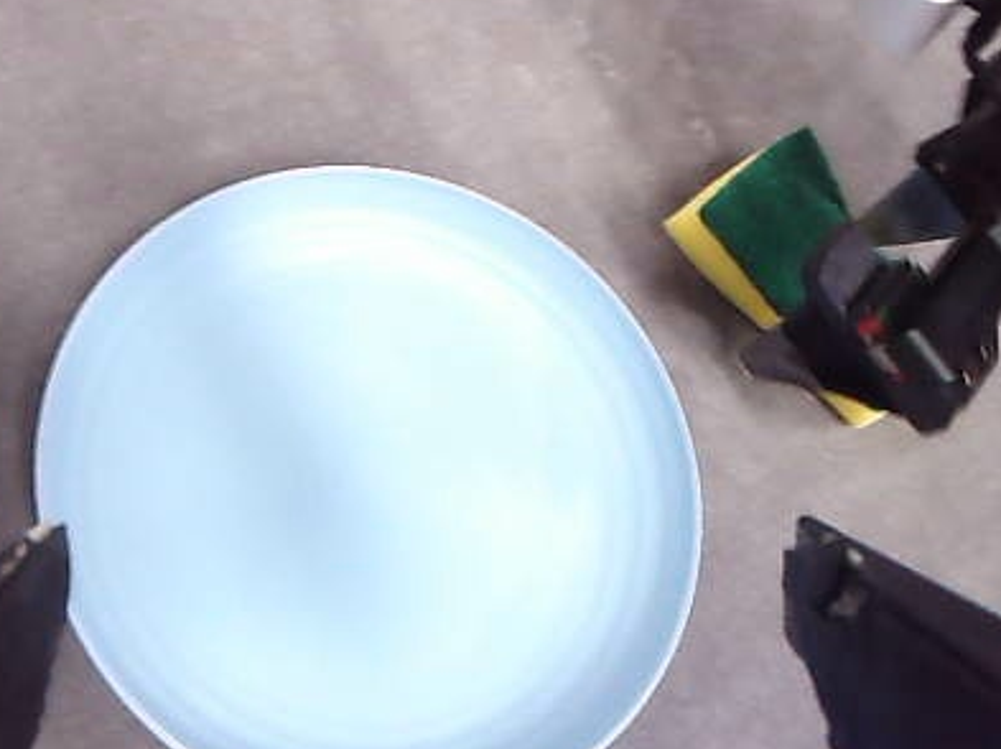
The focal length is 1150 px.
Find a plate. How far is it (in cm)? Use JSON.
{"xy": [370, 498], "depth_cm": 36.0}
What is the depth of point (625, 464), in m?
0.38
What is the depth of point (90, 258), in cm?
37.3
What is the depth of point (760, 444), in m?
0.42
